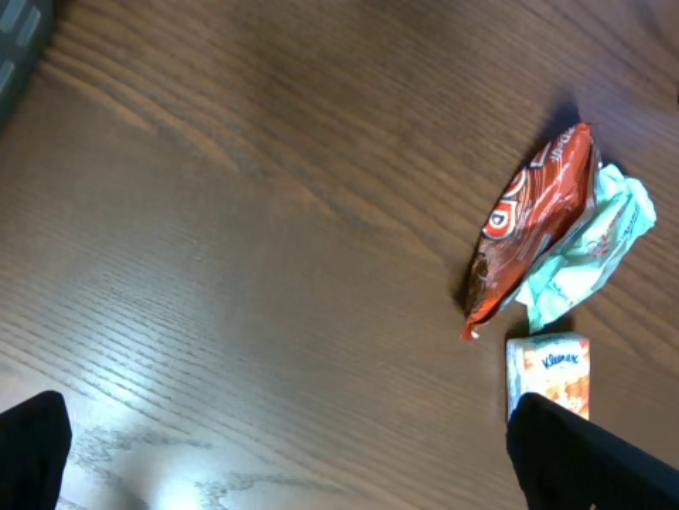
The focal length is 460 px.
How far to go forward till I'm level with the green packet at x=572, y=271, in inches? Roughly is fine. It's 8 inches.
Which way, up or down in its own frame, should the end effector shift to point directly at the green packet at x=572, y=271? It's down in the gripper's frame.
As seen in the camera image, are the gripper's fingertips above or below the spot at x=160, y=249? The gripper's fingertips appear below the spot at x=160, y=249 in the camera image.
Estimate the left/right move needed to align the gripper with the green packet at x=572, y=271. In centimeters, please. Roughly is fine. Maybe 19 centimeters to the right.
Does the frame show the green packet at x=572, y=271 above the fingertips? Yes.
